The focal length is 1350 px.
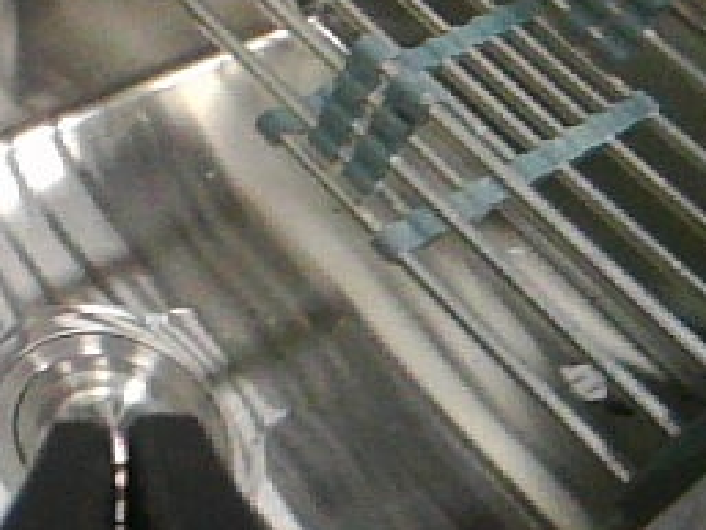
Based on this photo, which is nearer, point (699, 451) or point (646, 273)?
point (699, 451)

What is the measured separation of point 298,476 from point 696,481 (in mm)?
242

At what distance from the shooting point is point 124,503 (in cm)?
10.0

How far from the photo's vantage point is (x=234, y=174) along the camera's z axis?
71.3 cm

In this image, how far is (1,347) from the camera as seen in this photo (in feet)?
2.00

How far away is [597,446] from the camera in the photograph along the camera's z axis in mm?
526

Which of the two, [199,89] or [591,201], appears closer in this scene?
[591,201]

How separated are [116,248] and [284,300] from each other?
0.289ft

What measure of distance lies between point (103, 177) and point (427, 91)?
0.797ft

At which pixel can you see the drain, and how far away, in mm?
(86, 377), 619 mm

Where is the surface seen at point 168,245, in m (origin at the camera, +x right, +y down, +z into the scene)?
(-0.092, -0.009, 0.681)

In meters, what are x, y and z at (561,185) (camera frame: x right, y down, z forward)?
(0.090, -0.035, 0.618)

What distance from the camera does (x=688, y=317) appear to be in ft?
1.99

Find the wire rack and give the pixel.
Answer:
[512, 119]

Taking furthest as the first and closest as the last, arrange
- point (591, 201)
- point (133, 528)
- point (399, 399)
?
point (399, 399), point (591, 201), point (133, 528)

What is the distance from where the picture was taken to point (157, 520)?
9.7 cm

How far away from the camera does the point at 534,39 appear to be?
64.9 centimetres

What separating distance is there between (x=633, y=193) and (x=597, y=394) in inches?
3.81

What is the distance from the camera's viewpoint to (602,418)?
586 mm
